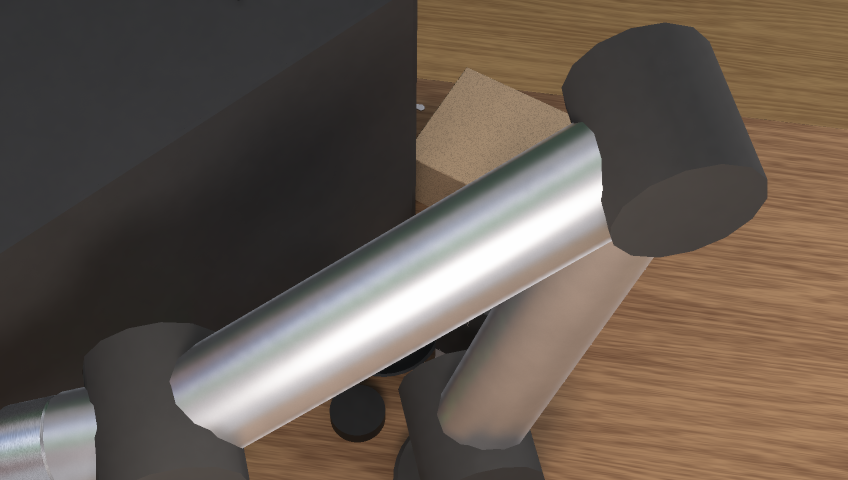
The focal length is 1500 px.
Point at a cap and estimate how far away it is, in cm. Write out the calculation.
Location: (357, 413)
Endpoints: (330, 413), (384, 413)
Size in pixels = 384 - 330 = 54 px
Real size ≈ 4.9 cm
Depth = focal length · real size / size in pixels = 1500 · 4.9 / 54 = 136.1 cm
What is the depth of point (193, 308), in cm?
129.7
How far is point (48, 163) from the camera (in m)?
1.091
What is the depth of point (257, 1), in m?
1.173
